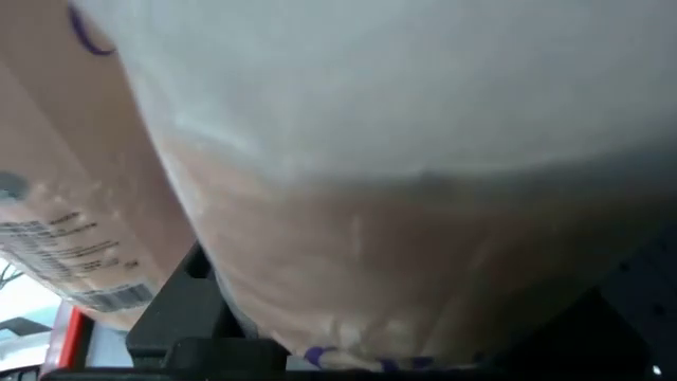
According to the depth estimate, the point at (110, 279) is 5.5 inches from the camera.
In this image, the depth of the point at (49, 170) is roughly 4.0 inches.
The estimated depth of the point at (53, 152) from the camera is 3.9 inches.
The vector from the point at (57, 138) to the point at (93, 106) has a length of 0.5 inches.
